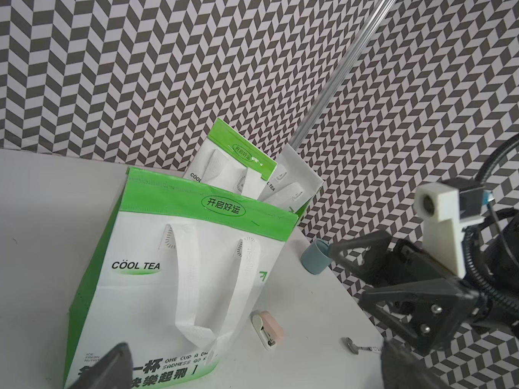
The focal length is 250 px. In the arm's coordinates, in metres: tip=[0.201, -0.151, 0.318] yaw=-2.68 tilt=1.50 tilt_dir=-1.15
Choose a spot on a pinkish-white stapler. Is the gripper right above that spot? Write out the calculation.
Pinkish-white stapler: pixel (267, 329)
Spot straight below the gripper: below the image
Gap right in the image ≈ 0.208 m
Gap up in the image ≈ 0.241 m
Image right, in the arm's axes = (cos(yaw), sin(yaw)) = (cos(-2.68), sin(-2.68)) = (-0.895, -0.445)
Image up, in the arm's axes = (-sin(yaw), cos(yaw)) = (0.445, -0.895)
Move = gap right · image right + gap up · image up = 0.208 · (-0.895, -0.445) + 0.241 · (0.445, -0.895) = (-0.079, -0.308) m
Target = tip + move = (0.201, -0.151) + (-0.079, -0.308) = (0.122, -0.459) m
Length of the move = √((-0.079)² + (-0.308)²) = 0.318 m
Lined up (within 0.02 m)? 0.318 ≥ 0.02, so no
